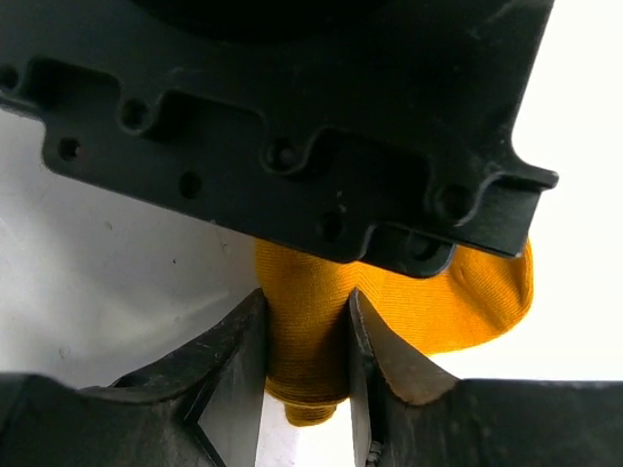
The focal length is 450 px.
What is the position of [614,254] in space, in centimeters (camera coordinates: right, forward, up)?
(21.7, 31.4, -1.5)

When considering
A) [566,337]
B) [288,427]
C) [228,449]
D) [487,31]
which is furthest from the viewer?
[566,337]

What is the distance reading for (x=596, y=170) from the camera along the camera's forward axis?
298 mm

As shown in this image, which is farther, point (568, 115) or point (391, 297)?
point (568, 115)

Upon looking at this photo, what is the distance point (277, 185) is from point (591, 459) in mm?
45

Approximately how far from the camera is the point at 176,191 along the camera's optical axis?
6.4 cm

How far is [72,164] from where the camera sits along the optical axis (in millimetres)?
68

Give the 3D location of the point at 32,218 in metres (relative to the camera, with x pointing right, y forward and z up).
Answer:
(-0.072, 0.117, 0.004)

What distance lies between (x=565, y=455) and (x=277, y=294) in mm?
103

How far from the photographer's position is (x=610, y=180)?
0.311 metres

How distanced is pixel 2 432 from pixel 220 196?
0.038 meters

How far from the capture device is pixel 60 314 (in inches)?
4.75

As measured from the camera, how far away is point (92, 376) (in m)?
0.125

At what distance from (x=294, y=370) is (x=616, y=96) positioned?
1.057 feet

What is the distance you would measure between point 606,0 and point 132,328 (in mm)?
363

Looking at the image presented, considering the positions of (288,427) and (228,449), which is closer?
(228,449)

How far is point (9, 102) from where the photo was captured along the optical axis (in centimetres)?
6.4

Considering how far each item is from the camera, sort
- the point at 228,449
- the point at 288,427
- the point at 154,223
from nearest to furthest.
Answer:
the point at 228,449 → the point at 154,223 → the point at 288,427

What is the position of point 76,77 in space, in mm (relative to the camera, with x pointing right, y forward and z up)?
(-33, 65, 22)

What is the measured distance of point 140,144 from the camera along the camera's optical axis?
6.4 centimetres

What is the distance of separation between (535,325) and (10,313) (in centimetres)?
25.1

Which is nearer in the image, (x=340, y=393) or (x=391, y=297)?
(x=340, y=393)

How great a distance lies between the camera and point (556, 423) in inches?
1.24
